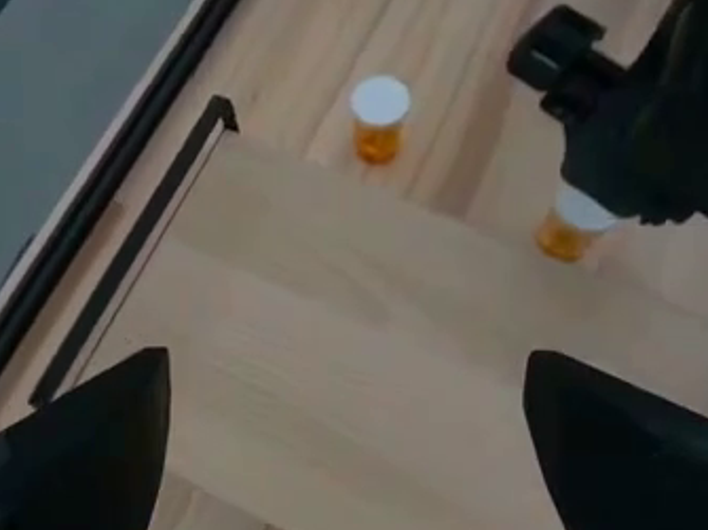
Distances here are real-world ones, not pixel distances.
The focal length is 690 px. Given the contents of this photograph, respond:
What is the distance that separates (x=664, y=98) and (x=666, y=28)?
83 millimetres

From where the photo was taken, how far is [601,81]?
40.5cm

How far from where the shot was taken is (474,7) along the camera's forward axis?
65.0cm

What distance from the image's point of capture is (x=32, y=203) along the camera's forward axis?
147.0 cm

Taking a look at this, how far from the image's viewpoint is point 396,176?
1.912 feet

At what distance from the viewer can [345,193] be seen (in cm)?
41.1

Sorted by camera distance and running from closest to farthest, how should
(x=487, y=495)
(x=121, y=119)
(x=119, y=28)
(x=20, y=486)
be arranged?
(x=20, y=486), (x=487, y=495), (x=121, y=119), (x=119, y=28)

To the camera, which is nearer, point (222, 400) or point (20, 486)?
point (20, 486)

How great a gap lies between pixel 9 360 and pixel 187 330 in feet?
0.741

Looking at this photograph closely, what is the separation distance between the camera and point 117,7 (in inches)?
66.34

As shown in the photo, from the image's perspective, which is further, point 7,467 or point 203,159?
point 203,159

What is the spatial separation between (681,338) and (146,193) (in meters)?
0.412

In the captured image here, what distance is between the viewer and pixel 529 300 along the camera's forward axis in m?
0.388

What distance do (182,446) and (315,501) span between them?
0.246 feet

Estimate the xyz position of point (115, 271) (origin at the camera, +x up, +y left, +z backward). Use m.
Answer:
(-0.004, 0.138, -0.384)

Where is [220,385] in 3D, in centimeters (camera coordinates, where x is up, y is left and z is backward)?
(-6.5, 7.2, -36.6)

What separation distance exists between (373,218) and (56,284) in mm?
287

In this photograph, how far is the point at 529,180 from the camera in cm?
58.3

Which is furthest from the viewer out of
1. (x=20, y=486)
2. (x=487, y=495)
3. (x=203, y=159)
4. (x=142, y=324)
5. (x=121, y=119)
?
(x=121, y=119)

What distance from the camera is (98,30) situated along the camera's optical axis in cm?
165.8

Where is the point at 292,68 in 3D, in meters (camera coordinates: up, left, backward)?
(0.179, 0.057, -0.622)

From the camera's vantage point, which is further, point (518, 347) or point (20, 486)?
point (518, 347)

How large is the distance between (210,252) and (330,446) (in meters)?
0.130
